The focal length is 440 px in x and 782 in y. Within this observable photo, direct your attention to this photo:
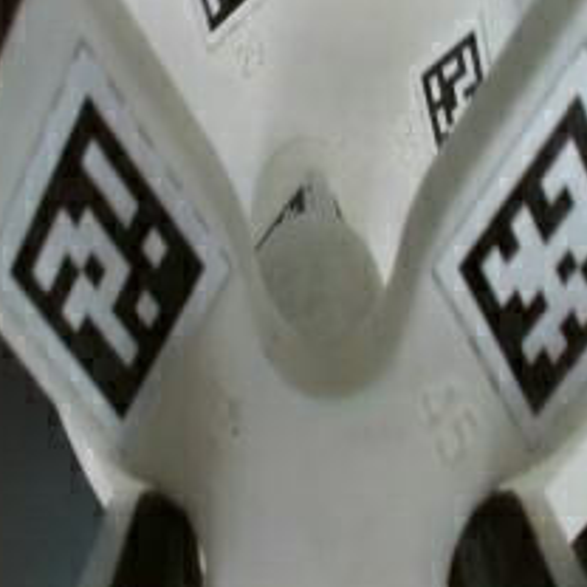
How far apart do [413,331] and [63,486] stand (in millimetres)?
187

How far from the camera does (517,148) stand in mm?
57

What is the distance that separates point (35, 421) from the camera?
0.193 meters

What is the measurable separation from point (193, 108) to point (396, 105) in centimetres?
7.5

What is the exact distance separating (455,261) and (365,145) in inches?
4.37

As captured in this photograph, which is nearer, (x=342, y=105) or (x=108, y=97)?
(x=108, y=97)

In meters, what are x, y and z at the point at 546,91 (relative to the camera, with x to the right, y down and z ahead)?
(0.032, -0.014, 0.055)

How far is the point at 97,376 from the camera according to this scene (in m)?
0.064

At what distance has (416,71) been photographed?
0.164 m

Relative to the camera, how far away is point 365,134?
167 millimetres

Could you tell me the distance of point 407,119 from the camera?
0.550ft

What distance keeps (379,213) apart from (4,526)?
183 millimetres

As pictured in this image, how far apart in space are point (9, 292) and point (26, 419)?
0.155 metres

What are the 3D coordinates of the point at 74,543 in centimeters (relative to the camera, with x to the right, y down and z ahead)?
(-10.0, 6.4, 20.7)

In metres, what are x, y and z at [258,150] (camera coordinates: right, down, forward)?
(-0.013, -0.030, 0.169)

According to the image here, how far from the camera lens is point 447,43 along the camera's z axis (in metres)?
0.162

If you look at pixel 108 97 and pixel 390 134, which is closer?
pixel 108 97

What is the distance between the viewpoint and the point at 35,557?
0.208 meters

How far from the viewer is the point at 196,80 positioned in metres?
0.161

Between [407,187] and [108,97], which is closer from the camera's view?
[108,97]
